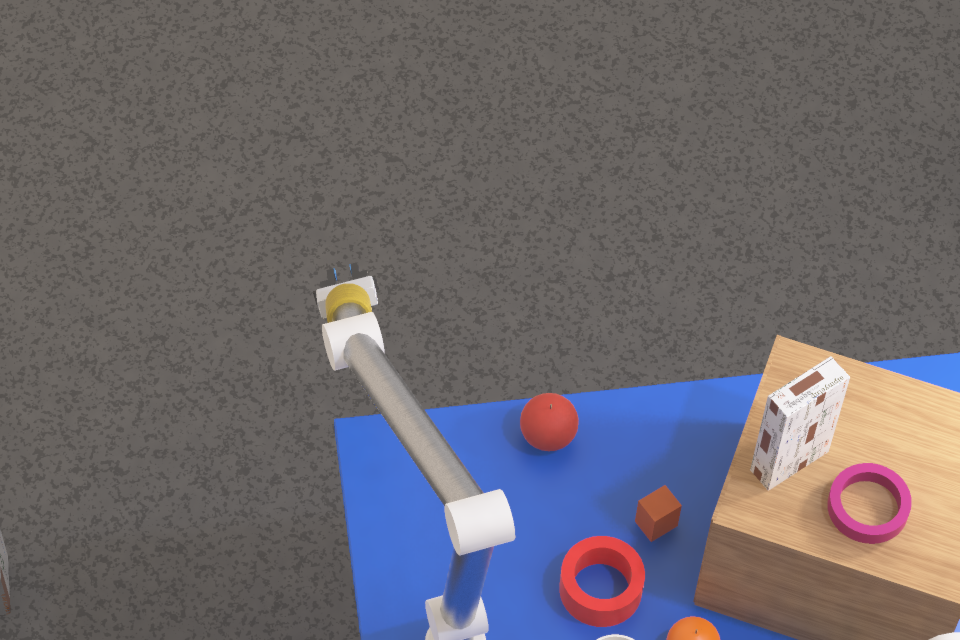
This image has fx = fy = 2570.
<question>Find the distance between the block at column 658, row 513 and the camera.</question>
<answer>Roughly 3.43 m</answer>
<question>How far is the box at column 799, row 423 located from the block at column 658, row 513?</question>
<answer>Roughly 0.35 m</answer>
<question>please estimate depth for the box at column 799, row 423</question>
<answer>Roughly 3.13 m</answer>
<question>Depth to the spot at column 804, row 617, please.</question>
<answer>Roughly 3.34 m</answer>
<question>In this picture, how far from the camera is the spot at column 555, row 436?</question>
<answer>Roughly 3.49 m</answer>
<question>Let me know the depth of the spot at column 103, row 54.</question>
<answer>Roughly 4.89 m</answer>
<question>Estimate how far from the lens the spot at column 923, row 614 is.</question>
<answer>Roughly 3.23 m</answer>
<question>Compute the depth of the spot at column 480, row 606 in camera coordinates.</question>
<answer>Roughly 3.26 m</answer>
